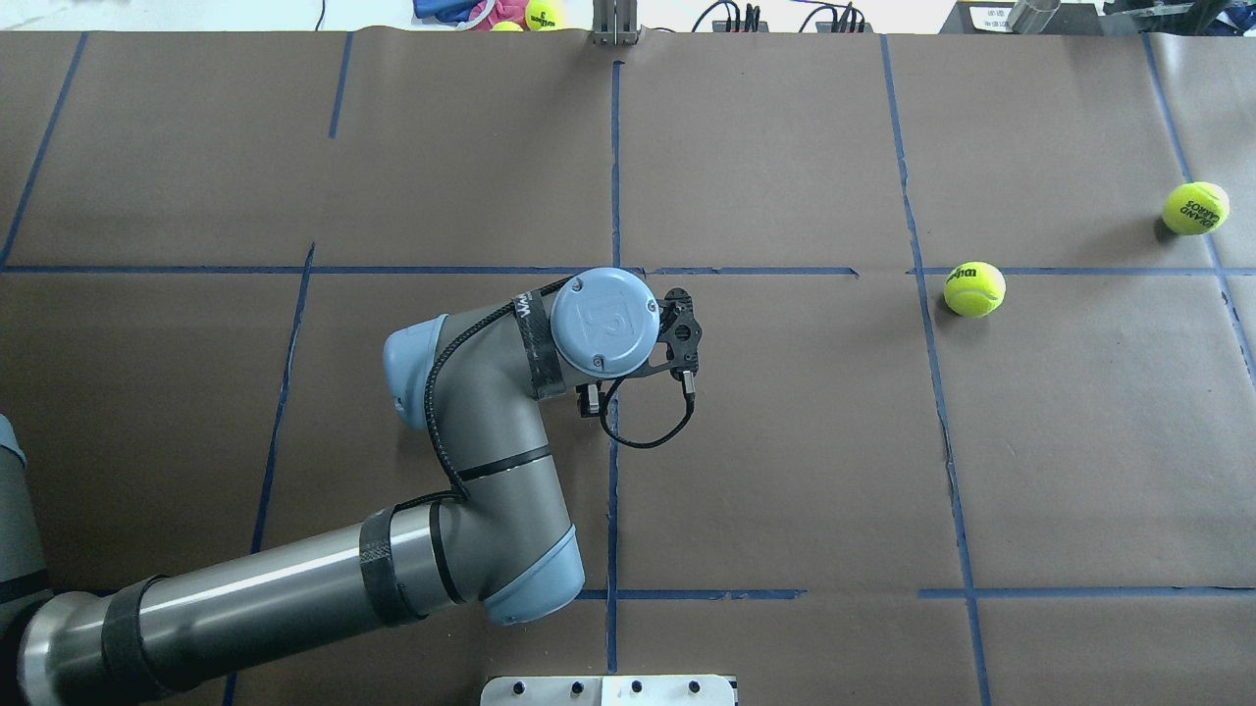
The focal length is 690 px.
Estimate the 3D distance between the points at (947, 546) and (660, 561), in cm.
32.5
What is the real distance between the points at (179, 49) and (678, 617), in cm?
107.1
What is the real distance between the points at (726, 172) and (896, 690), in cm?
66.4
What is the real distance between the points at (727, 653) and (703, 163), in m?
0.627
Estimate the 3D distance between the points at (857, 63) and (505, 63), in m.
0.523
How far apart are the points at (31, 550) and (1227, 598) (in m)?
1.130
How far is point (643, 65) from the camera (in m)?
1.021
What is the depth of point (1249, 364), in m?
0.856
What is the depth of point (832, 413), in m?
0.828
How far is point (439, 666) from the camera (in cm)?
73.0
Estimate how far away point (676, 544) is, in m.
0.778
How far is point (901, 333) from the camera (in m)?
0.868
